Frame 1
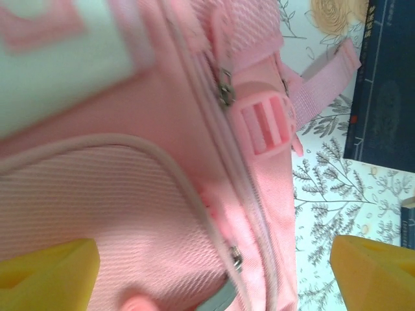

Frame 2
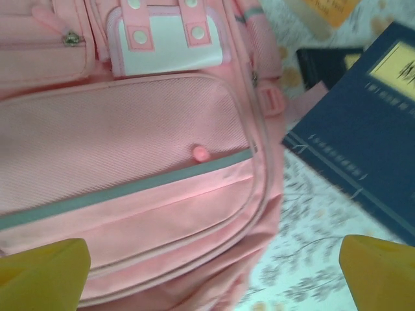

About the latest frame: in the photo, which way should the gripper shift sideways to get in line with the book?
right
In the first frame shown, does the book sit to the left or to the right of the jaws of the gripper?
right
